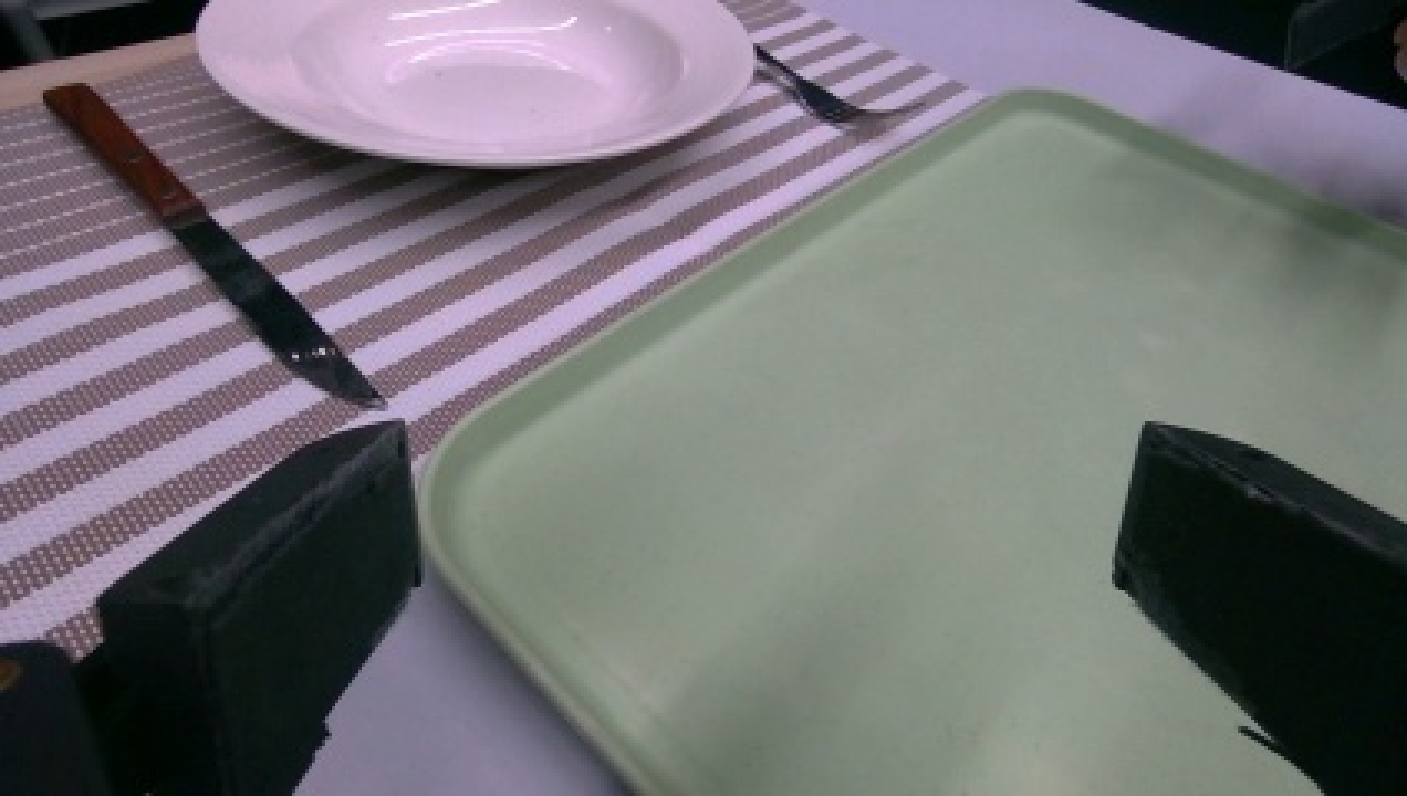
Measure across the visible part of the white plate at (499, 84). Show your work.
Actual size ≈ 18.1 cm
Edge pixels: (220, 84), (744, 84)
Size in the image = 744 - 220 = 524 px
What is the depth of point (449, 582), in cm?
15.3
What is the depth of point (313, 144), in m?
0.28
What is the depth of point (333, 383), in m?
0.20
